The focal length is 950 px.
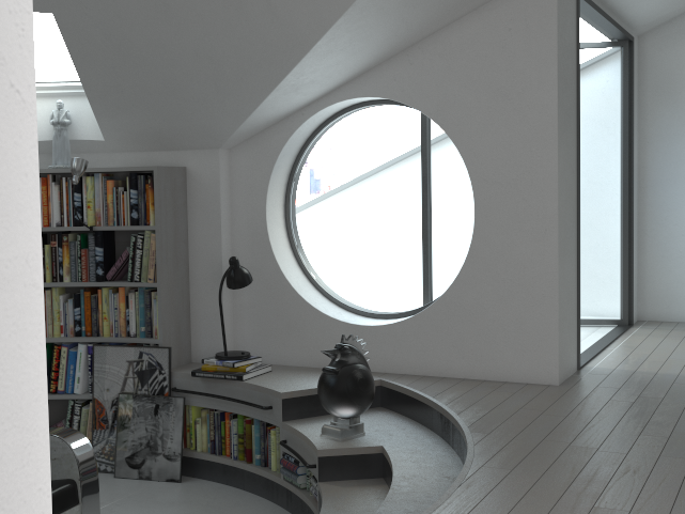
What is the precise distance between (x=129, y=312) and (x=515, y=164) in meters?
2.74

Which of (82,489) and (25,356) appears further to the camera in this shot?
(82,489)

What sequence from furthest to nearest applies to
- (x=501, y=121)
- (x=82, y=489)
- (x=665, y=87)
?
1. (x=665, y=87)
2. (x=501, y=121)
3. (x=82, y=489)

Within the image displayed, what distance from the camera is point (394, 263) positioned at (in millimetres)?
26412

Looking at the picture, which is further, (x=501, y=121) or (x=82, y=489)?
(x=501, y=121)

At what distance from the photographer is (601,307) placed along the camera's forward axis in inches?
1154

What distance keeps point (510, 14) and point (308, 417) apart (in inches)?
105

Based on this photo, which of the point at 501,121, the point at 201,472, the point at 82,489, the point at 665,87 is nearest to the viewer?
the point at 82,489

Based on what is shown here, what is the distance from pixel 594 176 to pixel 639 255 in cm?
2186

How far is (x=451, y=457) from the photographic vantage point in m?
4.76

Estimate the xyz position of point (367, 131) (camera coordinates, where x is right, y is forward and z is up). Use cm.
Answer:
(98, 3778, 499)

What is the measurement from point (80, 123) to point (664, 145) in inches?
191

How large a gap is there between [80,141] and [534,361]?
11.2ft

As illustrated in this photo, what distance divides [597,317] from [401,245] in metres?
7.19

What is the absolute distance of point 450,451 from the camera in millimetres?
4876

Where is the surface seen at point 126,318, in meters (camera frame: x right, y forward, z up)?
(-1.47, 6.43, -0.42)

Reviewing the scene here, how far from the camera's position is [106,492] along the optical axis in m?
5.95

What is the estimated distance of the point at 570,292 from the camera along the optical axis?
588 cm

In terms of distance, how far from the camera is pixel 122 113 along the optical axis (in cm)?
623

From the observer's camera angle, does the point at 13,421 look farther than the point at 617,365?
No

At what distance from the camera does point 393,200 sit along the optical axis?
86.8 ft

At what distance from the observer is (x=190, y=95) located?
5883 millimetres

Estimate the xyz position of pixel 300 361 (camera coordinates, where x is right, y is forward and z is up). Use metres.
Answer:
(-0.28, 6.37, -0.70)
